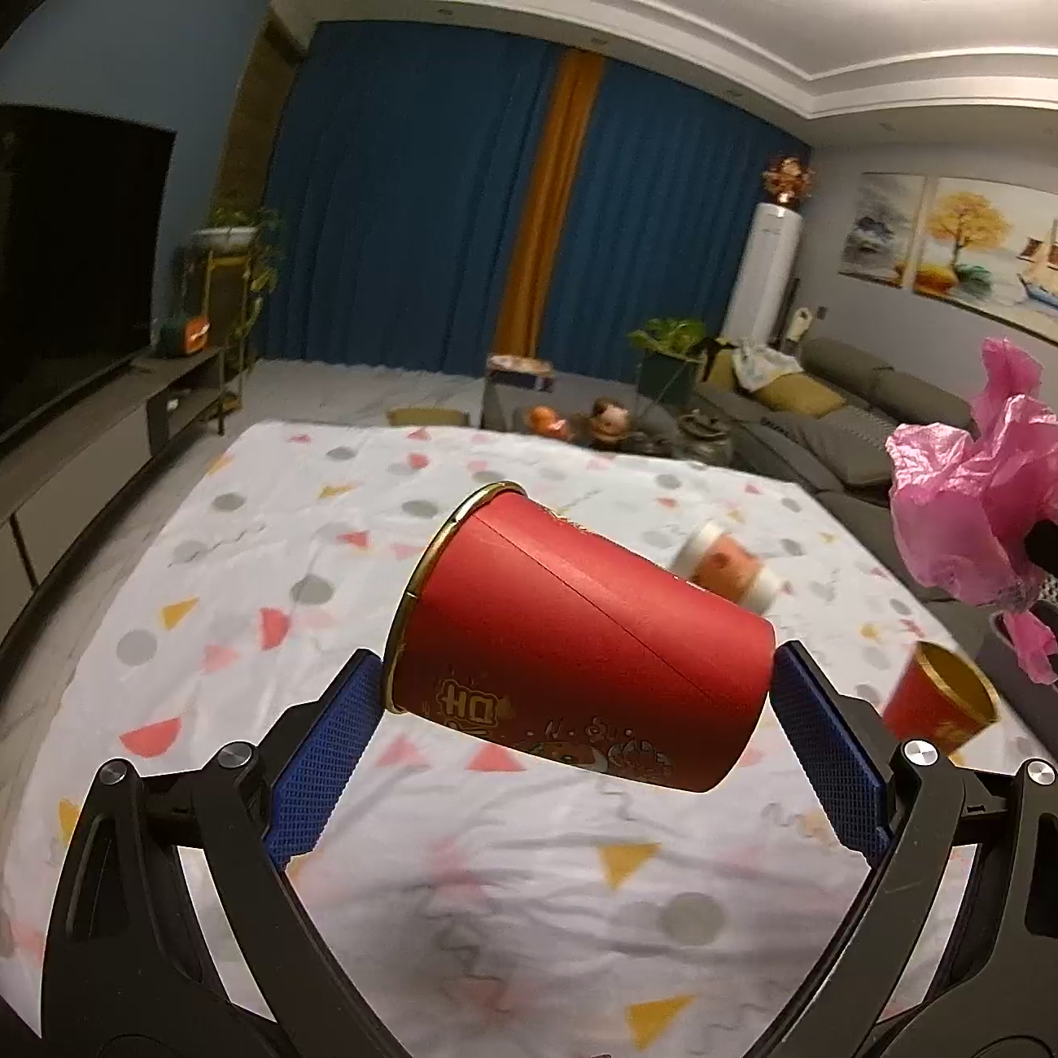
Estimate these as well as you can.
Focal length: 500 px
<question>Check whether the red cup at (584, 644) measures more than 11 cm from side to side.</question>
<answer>nope</answer>
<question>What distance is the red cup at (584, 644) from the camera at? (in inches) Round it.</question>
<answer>4 in</answer>
